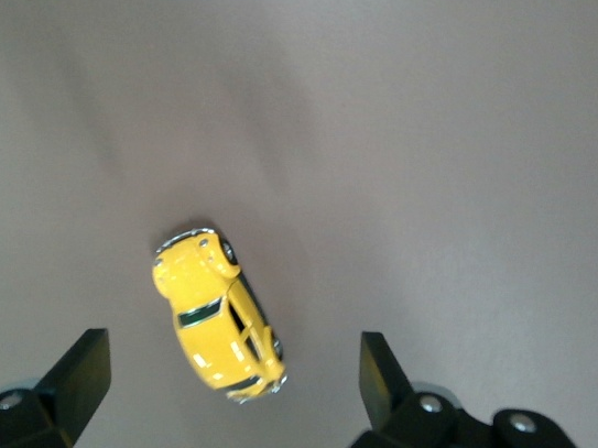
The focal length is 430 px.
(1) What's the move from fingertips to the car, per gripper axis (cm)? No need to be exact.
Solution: 1 left / 3 down / 6 forward
